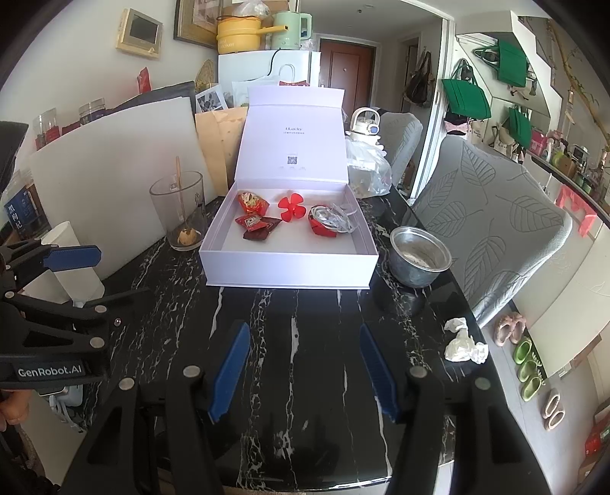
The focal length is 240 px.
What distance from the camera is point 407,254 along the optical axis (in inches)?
14.03

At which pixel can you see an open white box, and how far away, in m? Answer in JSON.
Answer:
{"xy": [289, 268], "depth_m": 0.284}

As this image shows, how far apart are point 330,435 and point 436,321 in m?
0.202

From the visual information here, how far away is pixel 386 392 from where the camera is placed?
7.6 cm

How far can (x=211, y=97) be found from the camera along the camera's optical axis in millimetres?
607

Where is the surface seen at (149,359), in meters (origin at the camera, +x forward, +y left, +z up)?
(0.211, 0.178, -0.111)

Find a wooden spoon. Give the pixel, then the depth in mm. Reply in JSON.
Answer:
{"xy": [187, 237], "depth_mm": 334}

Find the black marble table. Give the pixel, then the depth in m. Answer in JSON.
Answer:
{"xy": [305, 323], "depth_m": 0.270}

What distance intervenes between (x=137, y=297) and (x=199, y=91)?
796 millimetres

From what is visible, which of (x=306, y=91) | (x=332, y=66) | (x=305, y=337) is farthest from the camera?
(x=332, y=66)

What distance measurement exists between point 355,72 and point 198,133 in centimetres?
402.0

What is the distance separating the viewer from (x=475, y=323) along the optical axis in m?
0.274

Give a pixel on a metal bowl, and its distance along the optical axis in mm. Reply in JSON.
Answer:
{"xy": [417, 255], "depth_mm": 352}

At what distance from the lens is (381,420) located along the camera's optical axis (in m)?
0.184

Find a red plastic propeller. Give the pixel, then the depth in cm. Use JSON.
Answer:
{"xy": [291, 206], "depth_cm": 41.4}

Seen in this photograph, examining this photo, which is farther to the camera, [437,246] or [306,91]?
[306,91]

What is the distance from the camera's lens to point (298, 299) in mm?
296

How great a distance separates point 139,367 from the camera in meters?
0.201

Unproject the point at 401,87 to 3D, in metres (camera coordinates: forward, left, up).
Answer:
(2.329, -1.335, 2.414)

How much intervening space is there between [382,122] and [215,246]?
2.964 feet

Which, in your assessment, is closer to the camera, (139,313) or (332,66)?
(139,313)

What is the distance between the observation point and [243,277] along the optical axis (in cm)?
29.3
